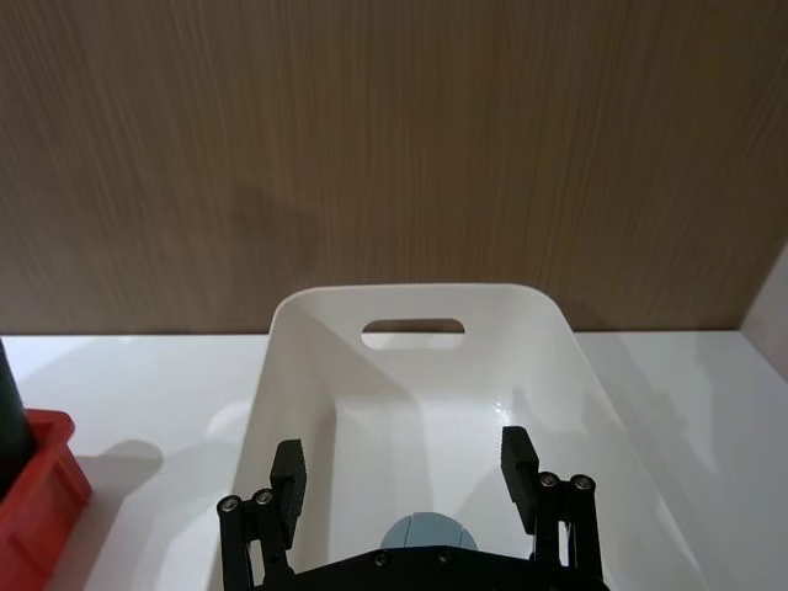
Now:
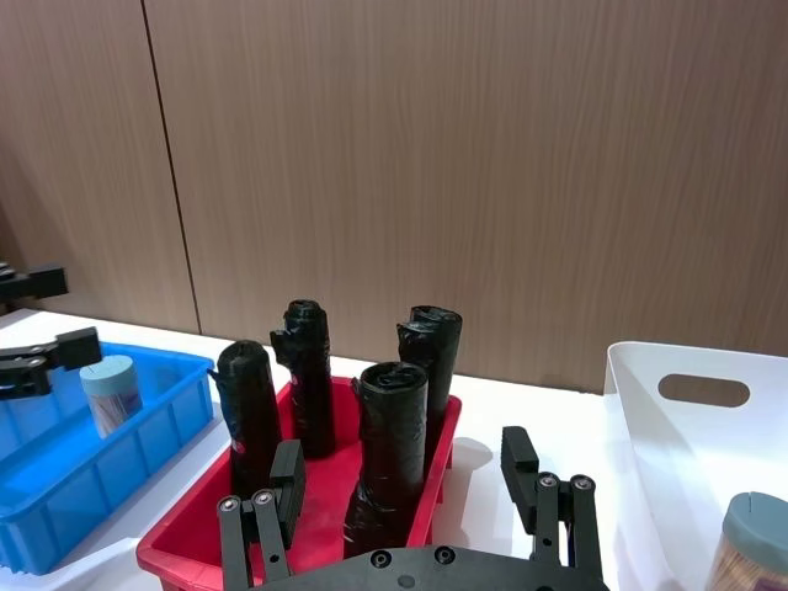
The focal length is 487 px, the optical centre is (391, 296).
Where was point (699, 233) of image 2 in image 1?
[403, 119]
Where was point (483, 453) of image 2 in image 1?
[149, 462]
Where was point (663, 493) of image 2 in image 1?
[369, 470]
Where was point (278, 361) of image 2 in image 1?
out of view
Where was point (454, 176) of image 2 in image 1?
[29, 48]
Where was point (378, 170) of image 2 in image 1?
out of view
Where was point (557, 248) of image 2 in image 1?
[224, 154]
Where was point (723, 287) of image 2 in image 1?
[442, 189]
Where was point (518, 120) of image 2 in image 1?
out of view
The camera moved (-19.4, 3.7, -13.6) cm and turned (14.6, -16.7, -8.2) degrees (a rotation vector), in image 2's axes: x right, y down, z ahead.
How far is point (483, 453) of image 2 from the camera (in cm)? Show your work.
Same point in image 1: (149, 462)
Lens distortion: small
Corrected for the turn = (149, 462) rotated by (-14.6, 16.7, 8.2) degrees = (261, 561)
Parallax in x = 261 − 483 = -222 px
Pixels from centre = 261 − 391 = -130 px
Depth = (focal length × move right − pixels from centre × move ahead) / parallax = (487 × (-19.4) − (-130) × (-13.6)) / (-222) = (-9447.8 − 1768) / (-222) = -11215.8 / (-222) = 50.5 cm
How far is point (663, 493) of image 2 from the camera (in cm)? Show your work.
Same point in image 1: (369, 470)
Lens distortion: small
Corrected for the turn = (369, 470) rotated by (-14.6, 16.7, 8.2) degrees = (482, 640)
Parallax in x = 482 − 663 = -181 px
Pixels from centre = 482 − 391 = 91 px
Depth = (focal length × move right − pixels from centre × move ahead) / parallax = (487 × (-19.4) − 91 × (-13.6)) / (-181) = (-9447.8 − (-1237.6)) / (-181) = -8210.2 / (-181) = 45.4 cm
